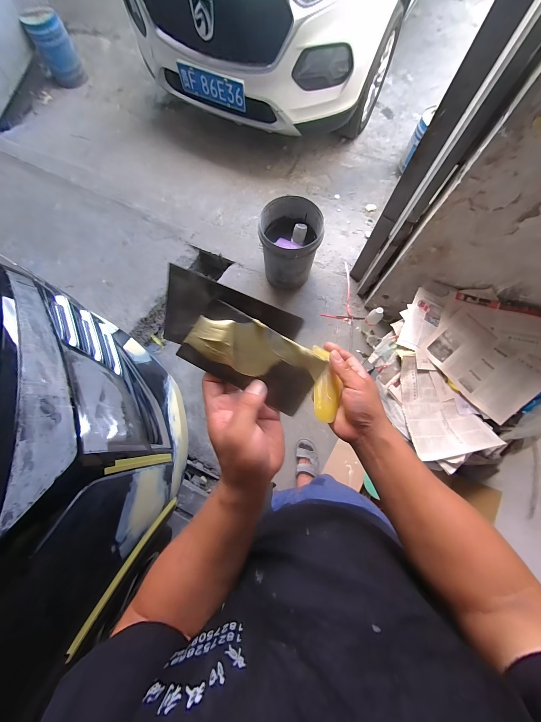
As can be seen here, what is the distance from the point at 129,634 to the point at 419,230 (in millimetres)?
1233

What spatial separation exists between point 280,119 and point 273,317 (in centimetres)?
200.5

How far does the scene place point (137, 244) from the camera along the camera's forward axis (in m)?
1.649

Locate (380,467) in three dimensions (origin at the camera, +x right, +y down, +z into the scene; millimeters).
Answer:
(137, 131, 312)

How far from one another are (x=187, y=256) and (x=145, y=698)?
1759 mm

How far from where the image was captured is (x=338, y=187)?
1.997 meters

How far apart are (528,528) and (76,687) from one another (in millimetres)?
1202

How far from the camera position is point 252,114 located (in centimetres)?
161.7

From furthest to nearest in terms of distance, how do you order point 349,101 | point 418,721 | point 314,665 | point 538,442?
point 349,101, point 538,442, point 314,665, point 418,721

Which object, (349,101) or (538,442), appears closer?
(538,442)

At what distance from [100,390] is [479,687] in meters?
0.679

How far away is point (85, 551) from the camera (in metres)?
0.465

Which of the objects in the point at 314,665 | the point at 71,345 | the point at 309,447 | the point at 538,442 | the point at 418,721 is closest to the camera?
the point at 418,721

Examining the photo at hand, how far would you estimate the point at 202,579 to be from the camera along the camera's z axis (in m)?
0.253

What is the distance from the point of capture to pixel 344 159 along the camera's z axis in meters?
2.045

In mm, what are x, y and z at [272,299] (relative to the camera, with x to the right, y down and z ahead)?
(14, -370, 1508)

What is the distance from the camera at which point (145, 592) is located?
0.274m

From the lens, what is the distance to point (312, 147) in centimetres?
207.8

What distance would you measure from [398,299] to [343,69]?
54.20 inches

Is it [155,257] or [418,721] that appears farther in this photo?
[155,257]

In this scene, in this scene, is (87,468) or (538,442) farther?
(538,442)

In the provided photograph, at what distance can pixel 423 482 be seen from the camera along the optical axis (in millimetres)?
293

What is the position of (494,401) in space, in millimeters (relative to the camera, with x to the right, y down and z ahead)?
(865, 155, 973)
